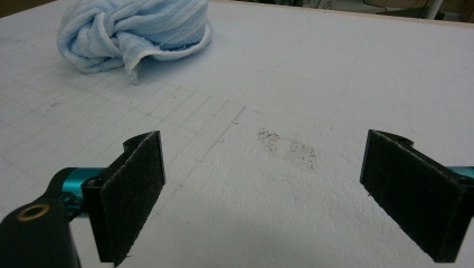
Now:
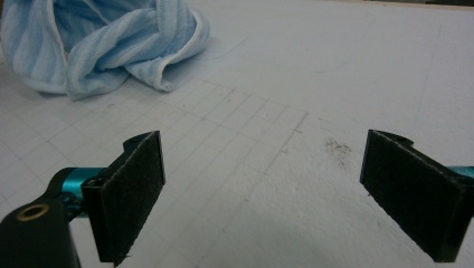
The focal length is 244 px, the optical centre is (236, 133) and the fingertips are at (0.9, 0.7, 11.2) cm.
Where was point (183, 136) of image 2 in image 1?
[127, 131]
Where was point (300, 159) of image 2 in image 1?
[234, 147]
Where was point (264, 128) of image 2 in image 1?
[204, 122]
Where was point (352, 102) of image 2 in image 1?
[286, 96]
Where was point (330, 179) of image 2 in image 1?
[258, 163]
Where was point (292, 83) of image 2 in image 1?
[235, 80]
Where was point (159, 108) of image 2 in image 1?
[105, 106]
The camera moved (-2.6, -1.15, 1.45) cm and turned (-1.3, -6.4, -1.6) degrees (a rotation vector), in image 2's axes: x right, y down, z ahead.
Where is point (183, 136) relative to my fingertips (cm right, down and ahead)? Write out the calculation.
Match in image 1: (127, 131)
Lens distortion: small
Corrected for the turn = (127, 131) rotated by (1.3, 6.4, 1.6) degrees = (158, 123)
Disparity in x = 158 - 183 = -25 px
Pixels from centre = 158 - 236 = -78 px
Depth = (focal length · move right - pixels from centre · move ahead) / disparity = (244 · (-2.6) - (-78) · 1.45) / (-25) = (-634.4 - (-113.1)) / (-25) = -521.3 / (-25) = 20.9 cm
Right of the camera = (x - centre x) · depth / focal length = (183 - 236) · 20.9 / 244 = -4.5 cm
Down from the camera = (y - centre y) · depth / focal length = (136 - 133) · 20.9 / 244 = 0.3 cm
Offset = (right, down, depth) - fingertips = (-4.5, 0.3, 20.9) - (0.9, 0.7, 11.2) = (-5.4, -0.4, 9.7) cm
Would the fingertips close on that exact spot? no
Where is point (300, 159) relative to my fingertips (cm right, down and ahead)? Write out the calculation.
Match in image 1: (234, 147)
Lens distortion: small
Corrected for the turn = (234, 147) rotated by (1.3, 6.4, 1.6) degrees = (261, 142)
Disparity in x = 261 - 300 = -39 px
Pixels from centre = 261 - 236 = 25 px
Depth = (focal length · move right - pixels from centre · move ahead) / disparity = (244 · (-2.6) - 25 · 1.45) / (-39) = (-634.4 - 36.25) / (-39) = -670.65 / (-39) = 17.2 cm
Right of the camera = (x - centre x) · depth / focal length = (300 - 236) · 17.2 / 244 = 4.5 cm
Down from the camera = (y - centre y) · depth / focal length = (159 - 133) · 17.2 / 244 = 1.8 cm
Offset = (right, down, depth) - fingertips = (4.5, 1.8, 17.2) - (0.9, 0.7, 11.2) = (3.6, 1.1, 6.0) cm
Would the fingertips close on that exact spot? no
